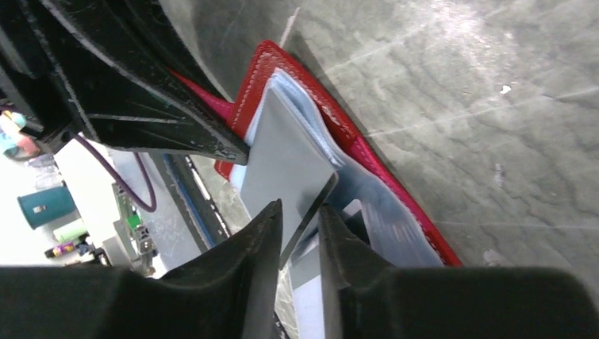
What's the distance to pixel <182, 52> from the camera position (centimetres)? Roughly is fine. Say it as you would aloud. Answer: seventeen centimetres
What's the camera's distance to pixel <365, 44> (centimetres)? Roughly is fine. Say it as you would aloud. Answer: twelve centimetres
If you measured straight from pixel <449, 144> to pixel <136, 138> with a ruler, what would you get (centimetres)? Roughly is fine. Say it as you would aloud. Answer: sixteen centimetres
